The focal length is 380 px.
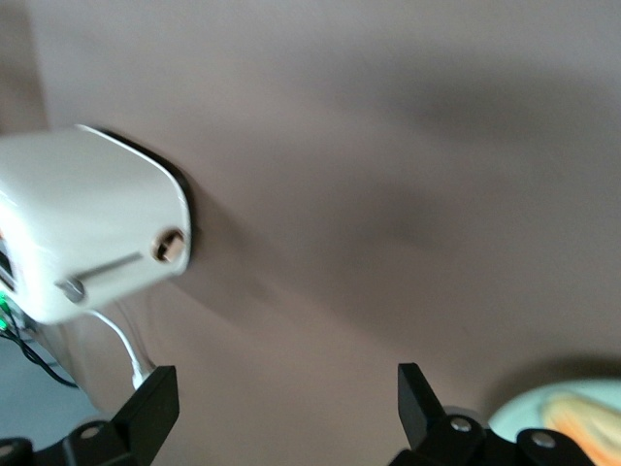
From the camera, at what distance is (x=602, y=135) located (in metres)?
0.198

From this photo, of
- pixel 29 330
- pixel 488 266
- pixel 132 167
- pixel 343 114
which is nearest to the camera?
pixel 488 266

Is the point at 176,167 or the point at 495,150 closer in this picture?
the point at 495,150

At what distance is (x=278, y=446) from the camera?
1.532 feet

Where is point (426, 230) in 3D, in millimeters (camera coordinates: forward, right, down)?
(271, 81, -2)

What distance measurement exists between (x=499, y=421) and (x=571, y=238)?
0.139 metres

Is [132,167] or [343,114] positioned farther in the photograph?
[132,167]

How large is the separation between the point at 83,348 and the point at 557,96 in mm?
896

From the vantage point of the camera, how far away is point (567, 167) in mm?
211

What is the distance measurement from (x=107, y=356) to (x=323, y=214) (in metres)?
0.619

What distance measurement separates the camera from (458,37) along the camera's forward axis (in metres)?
0.222

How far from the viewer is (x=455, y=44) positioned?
8.81 inches

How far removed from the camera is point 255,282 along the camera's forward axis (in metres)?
0.395

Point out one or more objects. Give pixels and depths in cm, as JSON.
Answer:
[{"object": "button", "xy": [171, 246], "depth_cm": 38.5}]

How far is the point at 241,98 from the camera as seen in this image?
1.080 feet

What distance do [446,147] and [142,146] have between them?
0.346 meters

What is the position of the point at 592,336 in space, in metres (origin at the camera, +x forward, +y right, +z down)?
(0.230, 0.173, 0.064)

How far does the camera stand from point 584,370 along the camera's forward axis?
0.238 m
